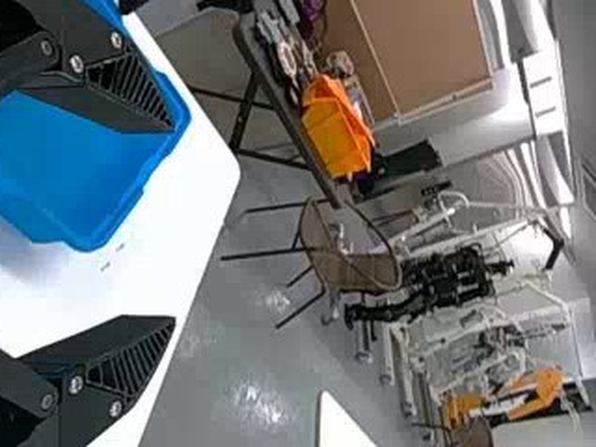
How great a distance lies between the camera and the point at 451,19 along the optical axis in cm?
316.9

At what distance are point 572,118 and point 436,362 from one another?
129.67 inches

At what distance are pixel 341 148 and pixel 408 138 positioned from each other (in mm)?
4320

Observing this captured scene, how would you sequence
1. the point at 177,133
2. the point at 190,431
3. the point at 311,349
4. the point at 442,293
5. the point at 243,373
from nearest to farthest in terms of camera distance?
the point at 177,133 → the point at 190,431 → the point at 243,373 → the point at 311,349 → the point at 442,293

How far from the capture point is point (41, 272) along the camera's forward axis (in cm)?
41.5

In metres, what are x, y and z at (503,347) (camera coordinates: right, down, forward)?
(1.881, 1.134, 3.609)

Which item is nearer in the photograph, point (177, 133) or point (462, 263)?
point (177, 133)

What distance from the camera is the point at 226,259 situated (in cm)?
207.4

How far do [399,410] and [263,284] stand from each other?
239.5 centimetres

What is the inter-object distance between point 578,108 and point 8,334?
5.199 metres

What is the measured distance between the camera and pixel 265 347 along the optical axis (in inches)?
86.69

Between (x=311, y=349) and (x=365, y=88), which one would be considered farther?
(x=365, y=88)

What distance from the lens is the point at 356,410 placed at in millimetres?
2975

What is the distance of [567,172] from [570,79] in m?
1.210

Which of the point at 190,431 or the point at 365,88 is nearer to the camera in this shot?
the point at 190,431

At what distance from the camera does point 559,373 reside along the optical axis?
5.139 meters

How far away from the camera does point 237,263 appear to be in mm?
2233

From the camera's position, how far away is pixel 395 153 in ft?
18.013

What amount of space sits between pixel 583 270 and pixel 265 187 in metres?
5.607

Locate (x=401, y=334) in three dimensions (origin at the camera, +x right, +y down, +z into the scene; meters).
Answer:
(1.169, 1.252, 4.522)

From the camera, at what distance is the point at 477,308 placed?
15.692ft

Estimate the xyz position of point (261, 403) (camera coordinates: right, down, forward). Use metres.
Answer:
(-0.178, 0.889, 2.003)

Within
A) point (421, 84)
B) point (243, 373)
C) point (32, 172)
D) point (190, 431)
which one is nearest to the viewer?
point (32, 172)
